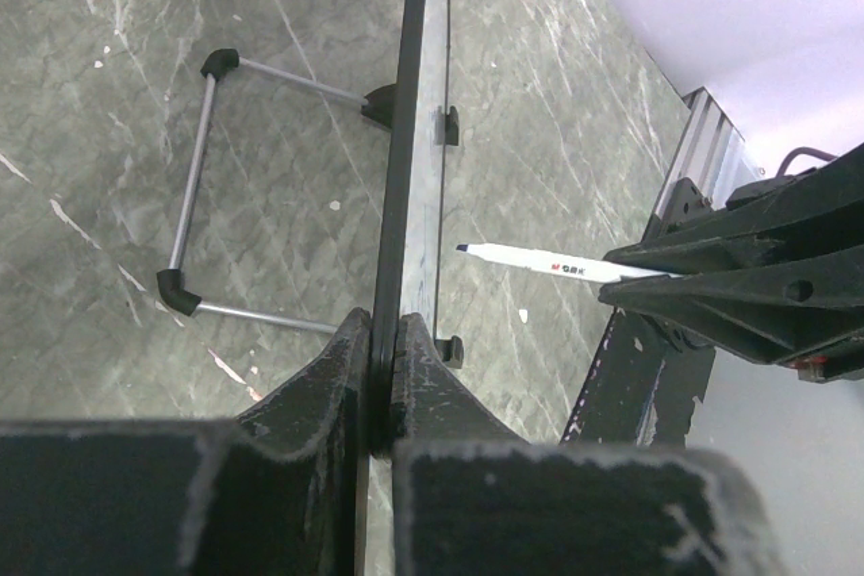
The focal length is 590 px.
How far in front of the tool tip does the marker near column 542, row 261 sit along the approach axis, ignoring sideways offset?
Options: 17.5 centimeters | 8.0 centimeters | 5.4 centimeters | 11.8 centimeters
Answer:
8.0 centimeters
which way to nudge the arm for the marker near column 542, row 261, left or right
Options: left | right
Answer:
right
